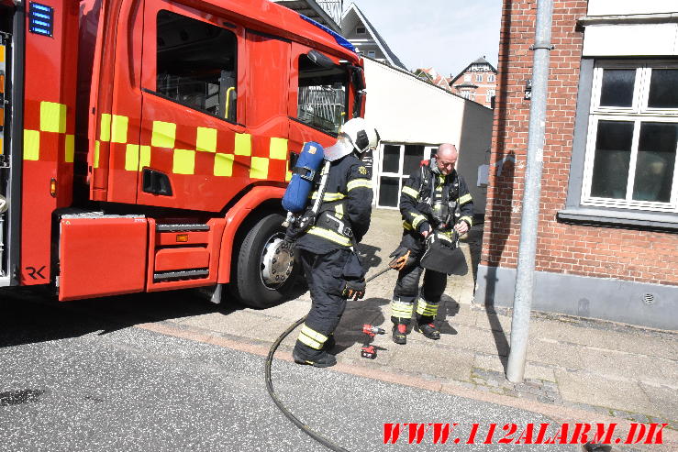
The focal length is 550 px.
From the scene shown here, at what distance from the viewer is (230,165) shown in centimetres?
509

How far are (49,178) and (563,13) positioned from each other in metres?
5.10

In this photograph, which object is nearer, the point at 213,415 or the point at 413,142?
the point at 213,415

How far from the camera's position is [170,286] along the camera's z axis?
470cm

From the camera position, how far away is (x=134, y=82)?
434 cm

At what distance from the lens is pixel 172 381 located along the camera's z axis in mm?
3697

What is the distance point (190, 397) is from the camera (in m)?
3.48

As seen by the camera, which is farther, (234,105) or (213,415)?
(234,105)

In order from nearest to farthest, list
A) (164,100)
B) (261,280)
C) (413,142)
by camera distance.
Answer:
(164,100), (261,280), (413,142)

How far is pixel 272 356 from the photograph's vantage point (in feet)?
13.9

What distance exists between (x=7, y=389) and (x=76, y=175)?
64.2 inches

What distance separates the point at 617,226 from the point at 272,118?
3.71 m

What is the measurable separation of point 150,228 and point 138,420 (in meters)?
1.76

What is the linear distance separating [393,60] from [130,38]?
91.2 ft

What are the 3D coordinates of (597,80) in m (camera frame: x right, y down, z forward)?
(2.70, -1.52, 5.76)

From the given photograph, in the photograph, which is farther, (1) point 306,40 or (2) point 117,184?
(1) point 306,40

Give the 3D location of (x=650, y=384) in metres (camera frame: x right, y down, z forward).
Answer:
(2.38, 1.21, 4.20)

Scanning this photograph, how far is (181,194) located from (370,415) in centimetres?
252

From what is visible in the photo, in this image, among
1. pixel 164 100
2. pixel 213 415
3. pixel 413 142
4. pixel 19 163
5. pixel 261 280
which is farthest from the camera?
pixel 413 142

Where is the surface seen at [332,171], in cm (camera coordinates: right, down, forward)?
(-5, -40, 407)

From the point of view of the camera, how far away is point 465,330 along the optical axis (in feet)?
17.3

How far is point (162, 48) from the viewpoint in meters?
4.57

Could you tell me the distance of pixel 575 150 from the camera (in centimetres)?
582
